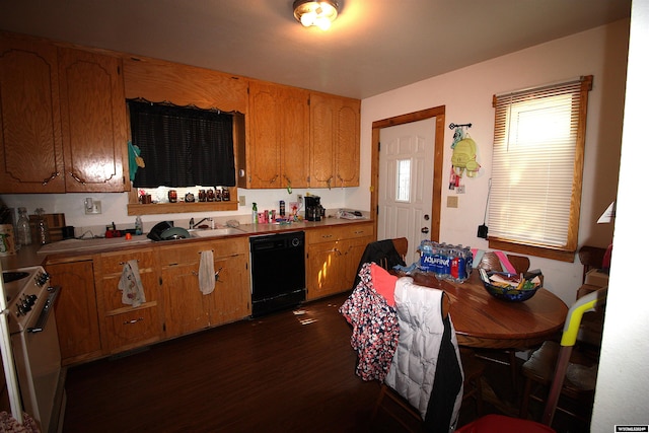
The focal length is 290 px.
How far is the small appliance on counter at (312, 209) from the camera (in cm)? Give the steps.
Edge pixels: (314, 195), (314, 221)
True size ≈ 34.6 cm
Size in pixels = 221 − 195 = 26 px
Distance = focal length × true size ÷ size in pixels = 290 × 34.6 ÷ 26 = 385.9 cm
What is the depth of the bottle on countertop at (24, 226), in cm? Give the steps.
Edge pixels: (21, 206), (25, 245)
True size ≈ 31.6 cm
Size in pixels = √((25 − 21)² + (245 − 206)²) = 39 px
Distance = focal length × true size ÷ size in pixels = 290 × 31.6 ÷ 39 = 235.0 cm
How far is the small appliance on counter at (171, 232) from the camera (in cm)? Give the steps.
Edge pixels: (146, 236), (189, 232)
True size ≈ 38.9 cm
Size in pixels = √((189 − 146)² + (236 − 232)²) = 43 px
Distance = focal length × true size ÷ size in pixels = 290 × 38.9 ÷ 43 = 262.3 cm
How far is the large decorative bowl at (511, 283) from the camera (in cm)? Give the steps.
Edge pixels: (480, 279), (542, 281)
True size ≈ 33.9 cm
Size in pixels = √((542 − 480)² + (281 − 279)²) = 62 px
Distance = focal length × true size ÷ size in pixels = 290 × 33.9 ÷ 62 = 158.6 cm
